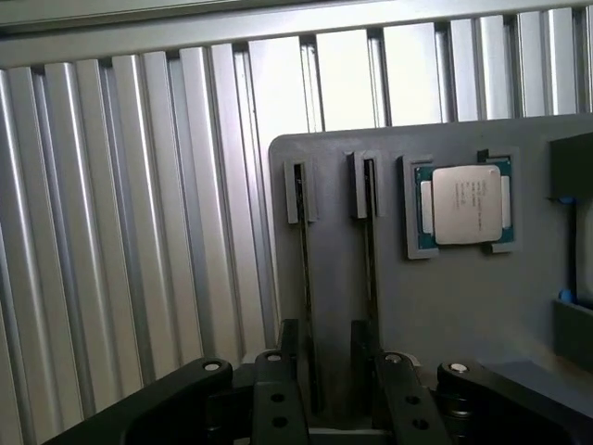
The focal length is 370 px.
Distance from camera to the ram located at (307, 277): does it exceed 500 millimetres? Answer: No
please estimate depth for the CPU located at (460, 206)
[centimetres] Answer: 19.6
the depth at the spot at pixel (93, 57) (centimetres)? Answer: 21.8
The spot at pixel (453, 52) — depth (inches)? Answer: 8.4
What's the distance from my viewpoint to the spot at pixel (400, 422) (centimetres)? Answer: 7.5
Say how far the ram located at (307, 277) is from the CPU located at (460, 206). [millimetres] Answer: 93
